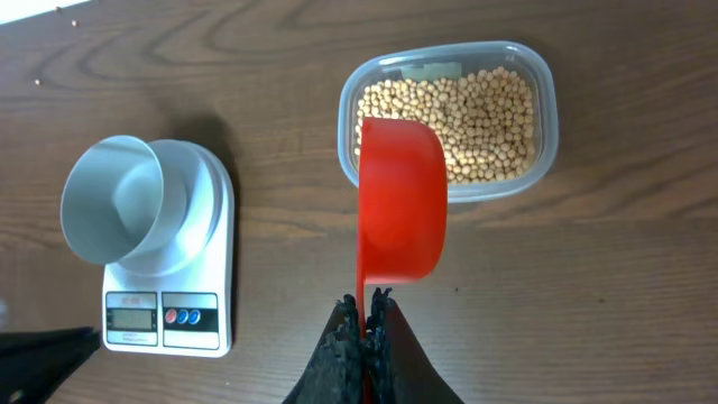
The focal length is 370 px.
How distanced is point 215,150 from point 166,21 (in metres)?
0.202

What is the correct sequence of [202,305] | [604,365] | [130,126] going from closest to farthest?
1. [604,365]
2. [202,305]
3. [130,126]

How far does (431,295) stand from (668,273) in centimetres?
18.1

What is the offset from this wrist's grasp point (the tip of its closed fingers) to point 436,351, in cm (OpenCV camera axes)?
(7.0, 9.5, 21.7)

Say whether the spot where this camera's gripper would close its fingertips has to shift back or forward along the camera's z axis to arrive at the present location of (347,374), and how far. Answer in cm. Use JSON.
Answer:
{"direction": "back", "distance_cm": 3.0}

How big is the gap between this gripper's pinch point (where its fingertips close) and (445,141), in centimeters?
22.2

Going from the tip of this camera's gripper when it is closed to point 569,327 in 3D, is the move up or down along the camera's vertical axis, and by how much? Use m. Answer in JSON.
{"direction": "down", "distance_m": 0.067}

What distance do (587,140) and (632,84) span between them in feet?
0.203

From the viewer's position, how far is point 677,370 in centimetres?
26.6

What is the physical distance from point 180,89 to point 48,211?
236mm

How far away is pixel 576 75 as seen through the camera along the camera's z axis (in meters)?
0.323

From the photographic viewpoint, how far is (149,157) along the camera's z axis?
0.359 metres

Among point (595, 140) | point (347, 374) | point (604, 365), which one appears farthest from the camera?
point (595, 140)

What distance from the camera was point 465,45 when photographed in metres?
0.280

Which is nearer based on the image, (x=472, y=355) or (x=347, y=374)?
(x=347, y=374)

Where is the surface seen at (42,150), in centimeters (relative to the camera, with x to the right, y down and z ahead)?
(-42.4, -6.6, 48.7)

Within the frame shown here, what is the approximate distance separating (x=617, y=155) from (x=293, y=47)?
33.5cm

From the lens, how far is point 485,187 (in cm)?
25.9

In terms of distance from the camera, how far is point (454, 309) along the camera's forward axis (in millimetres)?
314

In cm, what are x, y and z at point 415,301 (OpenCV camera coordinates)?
(5.3, 9.0, 32.3)

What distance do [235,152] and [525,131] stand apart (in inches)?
11.46

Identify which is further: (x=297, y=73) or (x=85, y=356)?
(x=297, y=73)

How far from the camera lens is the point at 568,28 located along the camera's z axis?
332 mm

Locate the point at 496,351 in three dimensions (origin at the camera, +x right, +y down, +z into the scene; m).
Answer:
(0.116, 0.125, 0.299)

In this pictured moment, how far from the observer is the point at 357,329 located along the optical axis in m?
0.083

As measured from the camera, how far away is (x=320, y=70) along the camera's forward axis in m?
0.392

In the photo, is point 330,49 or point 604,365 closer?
point 604,365
